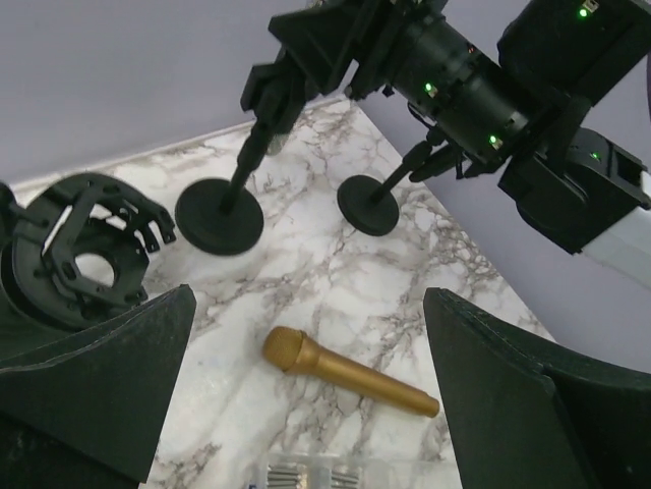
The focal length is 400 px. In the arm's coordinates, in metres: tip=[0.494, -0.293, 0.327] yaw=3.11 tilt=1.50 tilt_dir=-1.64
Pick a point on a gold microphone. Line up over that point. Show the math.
Gold microphone: at (288, 348)
Going straight down, the gripper lands at: (174, 437)
Error right in the picture ~ 0.089 m
Error up in the picture ~ 0.086 m
Picture right, in the arm's axes = (cos(yaw), sin(yaw)) = (cos(3.11), sin(3.11)) = (-1.000, 0.032)
Picture up, in the arm's axes = (-sin(yaw), cos(yaw)) = (-0.032, -1.000)
Move = error right * picture right + error up * picture up = 0.089 * (-1.000, 0.032) + 0.086 * (-0.032, -1.000) = (-0.092, -0.083) m
New position = tip + move = (0.494, -0.293) + (-0.092, -0.083) = (0.402, -0.376) m
Distance to move = sqrt((-0.092)**2 + (-0.083)**2) = 0.124 m
Lined up already (within 0.02 m)? 0.124 >= 0.02, so no
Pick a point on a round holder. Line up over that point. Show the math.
Round holder: at (220, 233)
Going straight down, the gripper lands at: (174, 437)
Error right in the picture ~ 0.002 m
Error up in the picture ~ 0.220 m
Picture right, in the arm's axes = (cos(yaw), sin(yaw)) = (cos(3.11), sin(3.11)) = (-1.000, 0.032)
Picture up, in the arm's axes = (-sin(yaw), cos(yaw)) = (-0.032, -1.000)
Move = error right * picture right + error up * picture up = 0.002 * (-1.000, 0.032) + 0.220 * (-0.032, -1.000) = (-0.009, -0.220) m
New position = tip + move = (0.494, -0.293) + (-0.009, -0.220) = (0.485, -0.513) m
Distance to move = sqrt((-0.009)**2 + (-0.220)**2) = 0.220 m
Lined up already (within 0.02 m)? 0.220 >= 0.02, so no
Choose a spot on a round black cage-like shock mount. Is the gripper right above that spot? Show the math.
Round black cage-like shock mount: at (46, 290)
Going straight down, the gripper lands at: (174, 437)
Error right in the picture ~ -0.107 m
Error up in the picture ~ 0.038 m
Picture right, in the arm's axes = (cos(yaw), sin(yaw)) = (cos(3.11), sin(3.11)) = (-1.000, 0.032)
Picture up, in the arm's axes = (-sin(yaw), cos(yaw)) = (-0.032, -1.000)
Move = error right * picture right + error up * picture up = -0.107 * (-1.000, 0.032) + 0.038 * (-0.032, -1.000) = (0.106, -0.041) m
New position = tip + move = (0.494, -0.293) + (0.106, -0.041) = (0.600, -0.334) m
Distance to move = sqrt(0.106**2 + (-0.041)**2) = 0.114 m
Lined up (within 0.02 m)? 0.114 >= 0.02, so no
